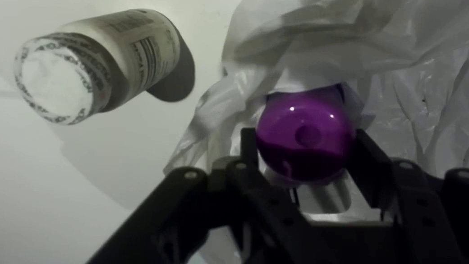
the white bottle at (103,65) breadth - 4.4 cm
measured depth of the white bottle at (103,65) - 14.4 cm
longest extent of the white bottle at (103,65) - 9.1 cm
